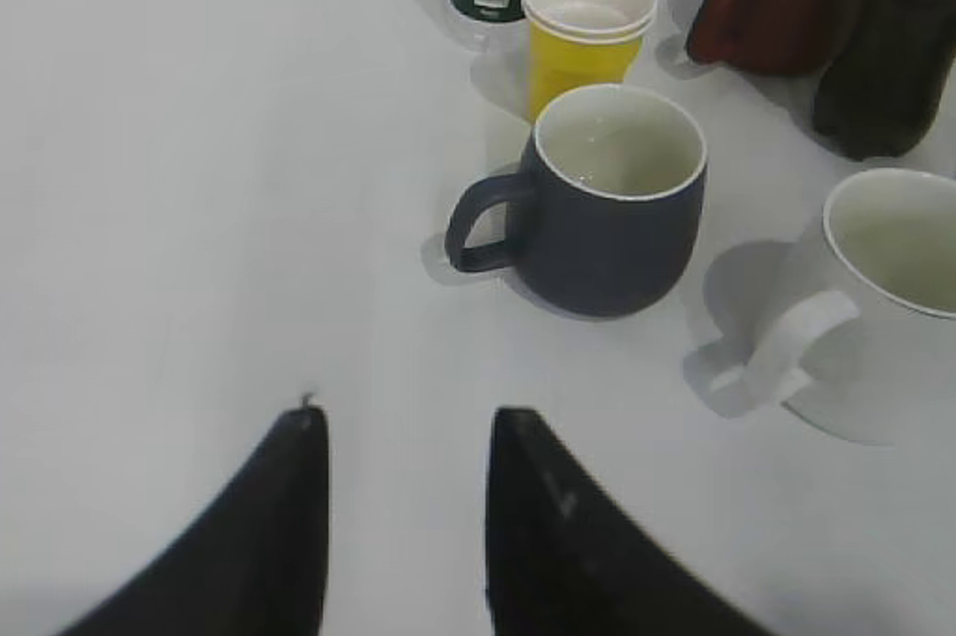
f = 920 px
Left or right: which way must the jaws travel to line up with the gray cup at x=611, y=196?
Right, no doubt.
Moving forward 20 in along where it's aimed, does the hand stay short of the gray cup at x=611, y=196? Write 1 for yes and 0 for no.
0
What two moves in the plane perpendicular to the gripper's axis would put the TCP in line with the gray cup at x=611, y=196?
It's 3.6 in right and 1.9 in down.
